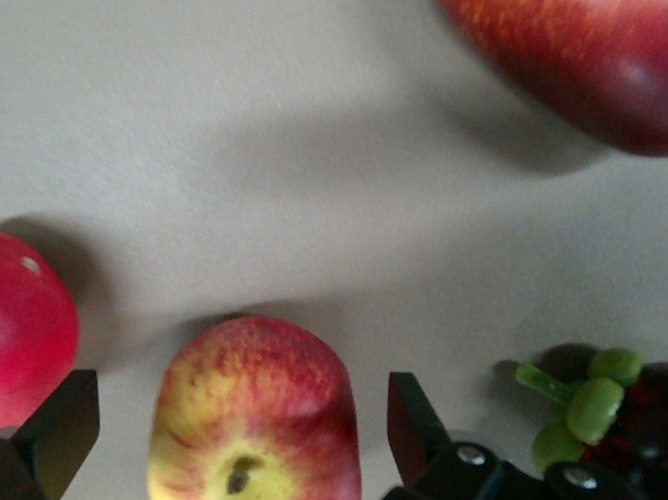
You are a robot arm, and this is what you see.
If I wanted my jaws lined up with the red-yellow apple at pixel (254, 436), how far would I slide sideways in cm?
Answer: Right: 0.5 centimeters
